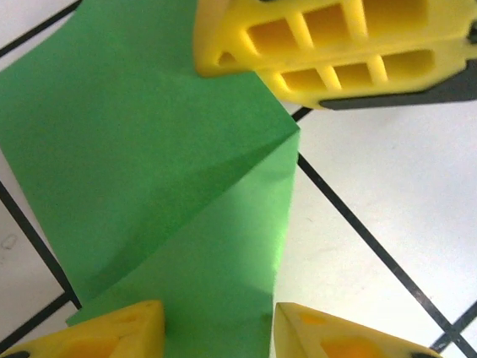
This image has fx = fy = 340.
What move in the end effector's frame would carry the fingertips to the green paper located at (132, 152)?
Left 3.0 centimetres; up 3.5 centimetres; forward 4.1 centimetres.
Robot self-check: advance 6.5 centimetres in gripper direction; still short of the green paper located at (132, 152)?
No.
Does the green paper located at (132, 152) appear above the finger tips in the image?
Yes.
